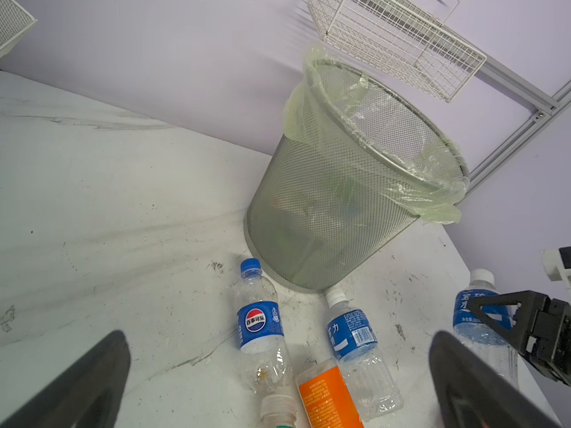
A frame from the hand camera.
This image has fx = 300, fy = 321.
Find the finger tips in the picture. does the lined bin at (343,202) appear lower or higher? Higher.
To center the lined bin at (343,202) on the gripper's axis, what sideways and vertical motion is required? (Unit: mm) 80mm to the right, 102mm down.
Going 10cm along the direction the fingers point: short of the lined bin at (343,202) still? Yep.
